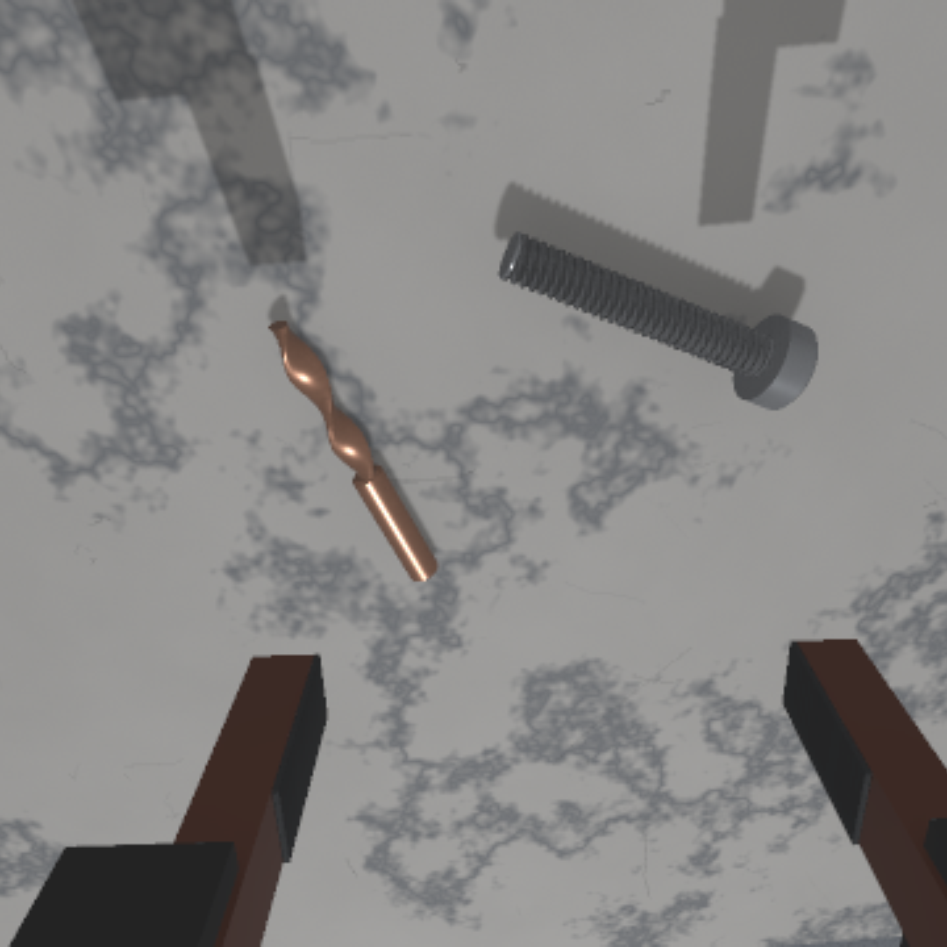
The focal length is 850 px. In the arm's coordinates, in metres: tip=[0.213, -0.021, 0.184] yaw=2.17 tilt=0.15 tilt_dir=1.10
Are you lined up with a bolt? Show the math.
Bolt: at (630, 303)
Where the gripper would land: (506, 436)
Error right in the image: about 0.029 m
Error up in the image: about 0.042 m
Image right, in the arm's axes = (cos(yaw), sin(yaw)) = (cos(2.17), sin(2.17)) = (-0.564, 0.826)
Image up, in the arm's axes = (-sin(yaw), cos(yaw)) = (-0.826, -0.564)
Move = error right * image right + error up * image up = 0.029 * (-0.564, 0.826) + 0.042 * (-0.826, -0.564) = (-0.051, 0.000) m
Target = tip + move = (0.213, -0.021) + (-0.051, 0.000) = (0.162, -0.021) m
Length of the move = sqrt((-0.051)^2 + 0.000^2) = 0.051 m
Lined up (within 0.02 m)? 0.051 >= 0.02, so no
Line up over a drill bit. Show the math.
Drill bit: at (356, 456)
Where the gripper would land: (506, 436)
Error right in the image: about -0.040 m
Error up in the image: about 0.000 m
Image right, in the arm's axes = (cos(yaw), sin(yaw)) = (cos(2.17), sin(2.17)) = (-0.564, 0.826)
Image up, in the arm's axes = (-sin(yaw), cos(yaw)) = (-0.826, -0.564)
Move = error right * image right + error up * image up = -0.040 * (-0.564, 0.826) + 0.000 * (-0.826, -0.564) = (0.023, -0.033) m
Target = tip + move = (0.213, -0.021) + (0.023, -0.033) = (0.236, -0.054) m
Length of the move = sqrt(0.023^2 + (-0.033)^2) = 0.040 m
Lined up before the move (within 0.02 m)? 0.040 >= 0.02, so no
